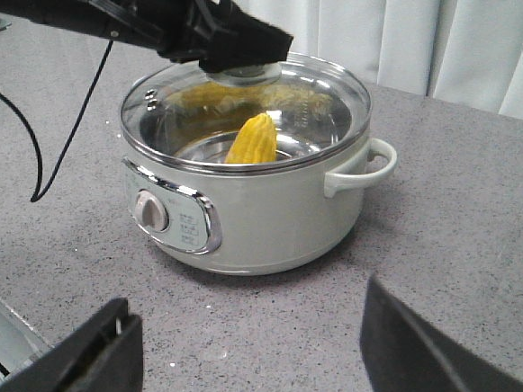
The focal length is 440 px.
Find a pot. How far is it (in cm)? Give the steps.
Pixel: (246, 219)
Edge pixels: (125, 178), (395, 152)
Apparent span = √((395 - 125)² + (178 - 152)²) = 271 px
Physical span ≈ 23.7 cm
Distance = focal length × physical span / apparent span = 440 × 23.7 / 271 = 38.5 cm
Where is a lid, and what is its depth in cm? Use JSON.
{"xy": [184, 114], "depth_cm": 50.5}
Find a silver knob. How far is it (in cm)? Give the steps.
Pixel: (149, 211)
Edge pixels: (136, 198), (165, 227)
Apparent span = √((165 - 136)² + (227 - 198)²) = 41 px
Physical span ≈ 3.6 cm
Distance = focal length × physical span / apparent span = 440 × 3.6 / 41 = 38.6 cm
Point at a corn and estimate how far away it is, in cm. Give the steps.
Pixel: (254, 146)
Edge pixels: (235, 138), (275, 138)
Apparent span = 275 - 235 = 40 px
Physical span ≈ 4.3 cm
Distance = focal length × physical span / apparent span = 440 × 4.3 / 40 = 47.3 cm
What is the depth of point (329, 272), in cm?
43.6
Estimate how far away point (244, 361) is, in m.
0.365
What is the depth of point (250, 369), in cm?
36.0
